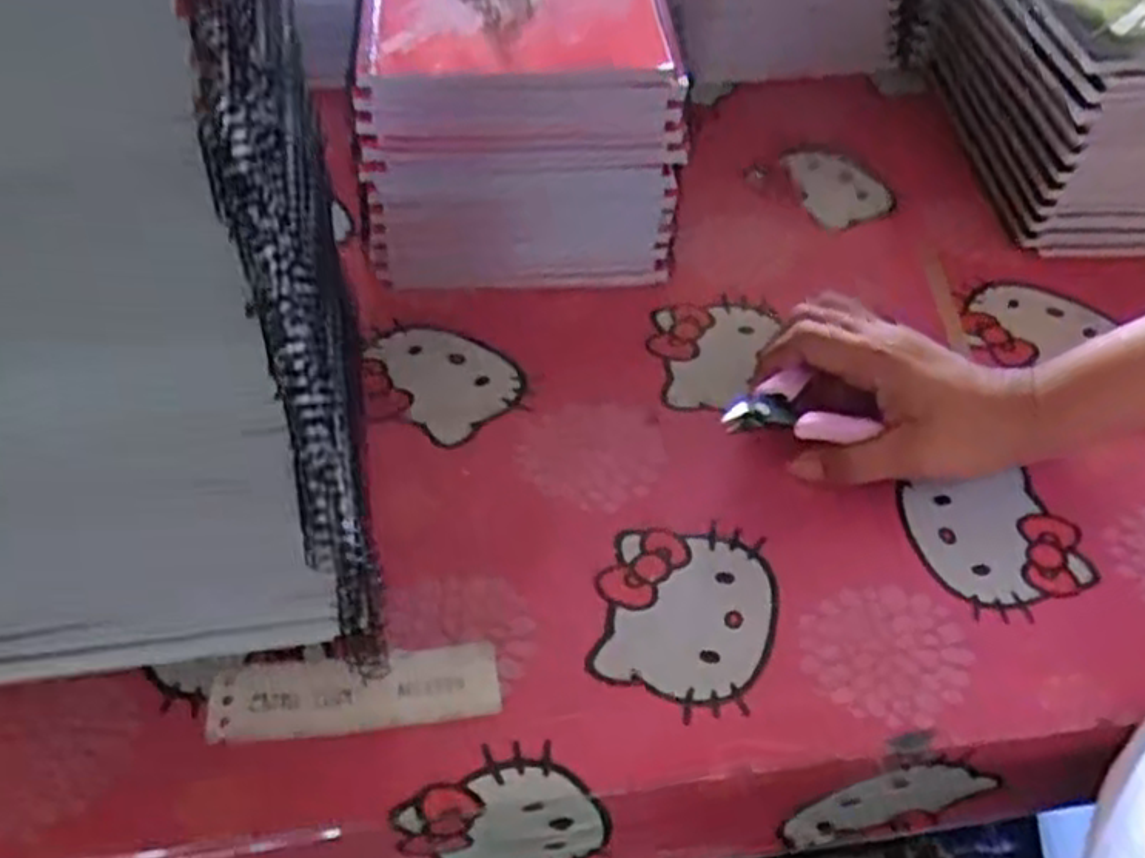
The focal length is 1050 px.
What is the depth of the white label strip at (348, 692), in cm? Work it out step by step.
Edge pixels: (206, 707), (500, 681)
Actual span ≈ 11.2 cm
Apparent span = sqrt((500 - 206)^2 + (707 - 681)^2) = 295 px
Distance = focal length * actual span / apparent span = 1050 * 11.2 / 295 = 39.9 cm
